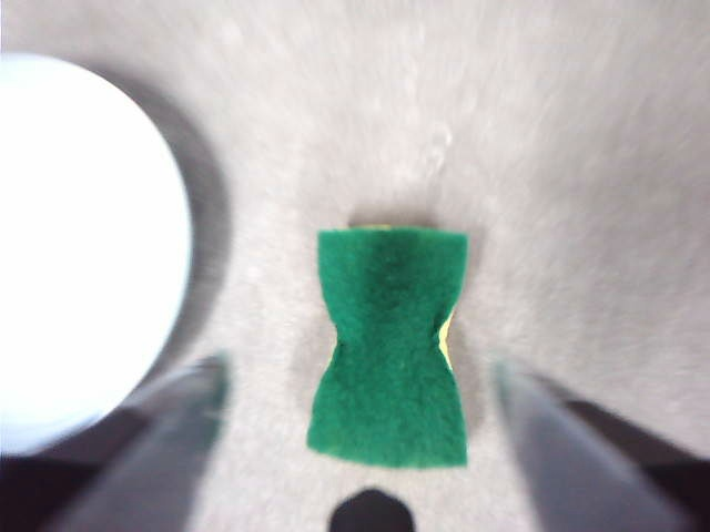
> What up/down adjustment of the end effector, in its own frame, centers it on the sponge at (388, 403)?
down by 0.055 m
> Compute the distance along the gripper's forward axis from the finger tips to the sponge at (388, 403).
0.055 m
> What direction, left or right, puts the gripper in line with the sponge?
right
